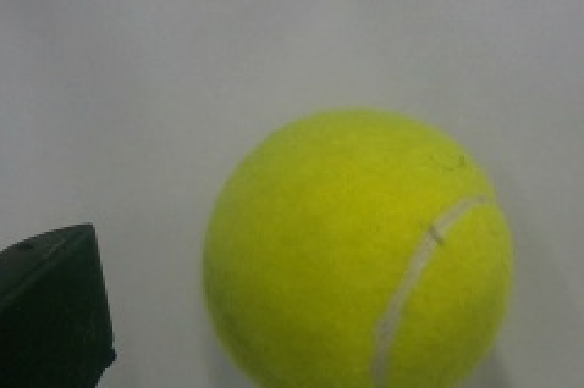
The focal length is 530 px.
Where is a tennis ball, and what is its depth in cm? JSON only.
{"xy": [360, 250], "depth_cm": 8.7}
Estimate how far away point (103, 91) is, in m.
0.170
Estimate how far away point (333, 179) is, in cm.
9.1
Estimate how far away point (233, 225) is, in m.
0.098
